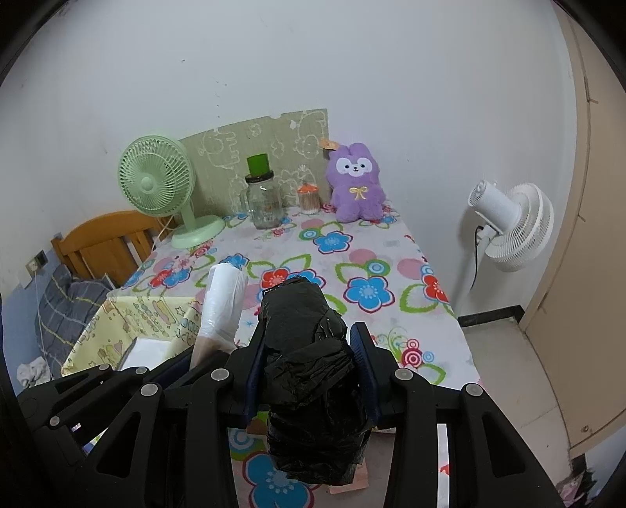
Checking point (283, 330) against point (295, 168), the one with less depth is point (283, 330).
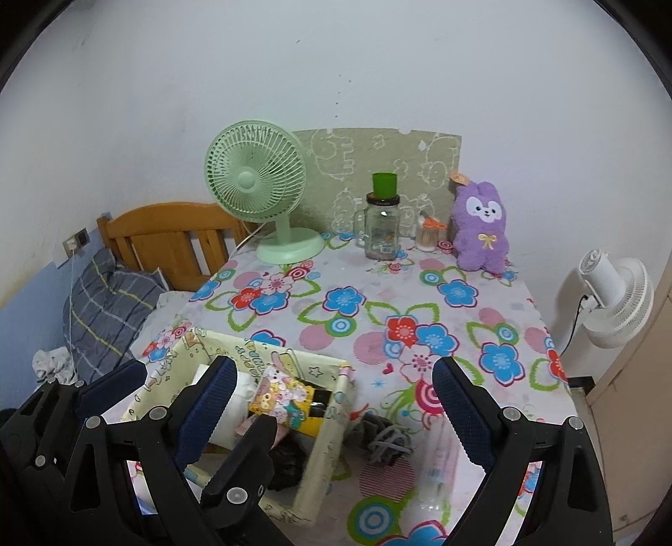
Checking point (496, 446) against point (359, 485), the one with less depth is point (496, 446).
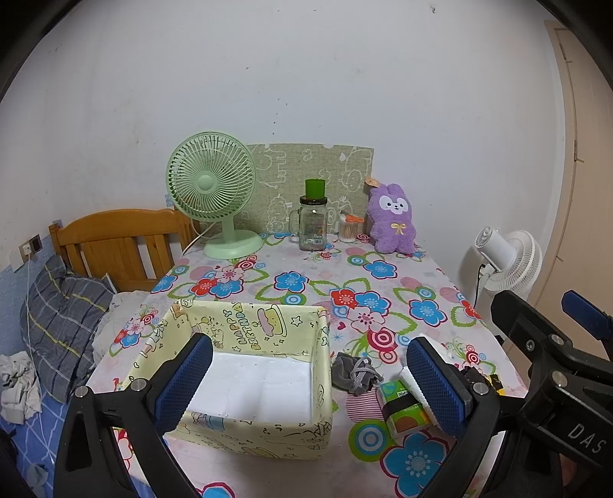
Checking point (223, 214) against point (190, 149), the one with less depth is point (190, 149).
